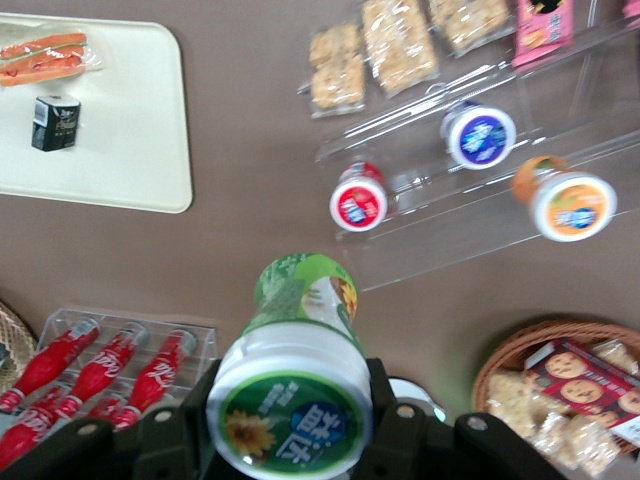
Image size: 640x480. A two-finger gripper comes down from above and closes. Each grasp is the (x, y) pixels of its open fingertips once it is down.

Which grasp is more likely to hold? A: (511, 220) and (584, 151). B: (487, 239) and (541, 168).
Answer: A

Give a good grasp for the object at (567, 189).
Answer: [[524, 231], [597, 162]]

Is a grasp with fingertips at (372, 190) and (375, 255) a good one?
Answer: No

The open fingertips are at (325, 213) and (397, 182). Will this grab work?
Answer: Yes

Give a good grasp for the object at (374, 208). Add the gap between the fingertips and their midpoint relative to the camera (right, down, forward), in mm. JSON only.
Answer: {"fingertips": [[324, 191], [394, 204]], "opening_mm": 77, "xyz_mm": [38, -47, 421]}

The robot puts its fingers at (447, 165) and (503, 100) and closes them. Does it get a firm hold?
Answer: Yes

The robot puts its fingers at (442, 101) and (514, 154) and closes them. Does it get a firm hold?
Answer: No

